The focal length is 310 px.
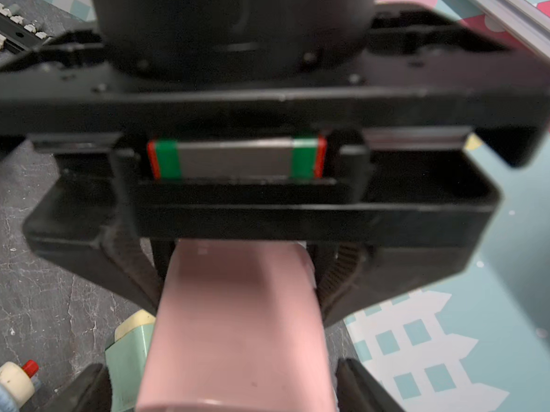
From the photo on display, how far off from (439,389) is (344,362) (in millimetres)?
510

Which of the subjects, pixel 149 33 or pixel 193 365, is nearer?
pixel 149 33

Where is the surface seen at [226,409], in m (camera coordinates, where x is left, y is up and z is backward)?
(0.012, -0.045, -0.073)

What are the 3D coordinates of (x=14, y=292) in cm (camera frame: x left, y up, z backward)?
(22.8, -7.1, -23.9)

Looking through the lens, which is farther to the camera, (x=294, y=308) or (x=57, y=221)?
(x=294, y=308)

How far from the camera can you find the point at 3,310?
0.744 ft

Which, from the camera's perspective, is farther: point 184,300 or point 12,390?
point 12,390

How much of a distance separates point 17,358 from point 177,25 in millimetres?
292

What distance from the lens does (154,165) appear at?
0.182 ft

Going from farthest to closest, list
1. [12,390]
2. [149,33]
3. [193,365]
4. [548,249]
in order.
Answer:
[548,249] > [12,390] > [193,365] > [149,33]

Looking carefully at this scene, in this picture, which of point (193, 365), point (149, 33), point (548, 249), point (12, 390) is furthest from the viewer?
point (548, 249)

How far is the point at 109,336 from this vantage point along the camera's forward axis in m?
0.279

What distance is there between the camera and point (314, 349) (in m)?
0.088

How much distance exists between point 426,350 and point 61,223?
1.893 ft

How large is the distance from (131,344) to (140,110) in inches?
9.24

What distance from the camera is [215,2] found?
0.158 feet

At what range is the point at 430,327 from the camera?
532mm

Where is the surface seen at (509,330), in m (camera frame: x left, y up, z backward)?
(-0.302, -0.154, -0.475)

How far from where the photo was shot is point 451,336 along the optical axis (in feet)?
1.688

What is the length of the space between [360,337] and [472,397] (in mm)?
163

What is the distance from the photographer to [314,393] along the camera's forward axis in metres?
0.080

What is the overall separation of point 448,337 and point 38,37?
2.373ft

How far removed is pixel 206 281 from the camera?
0.094m
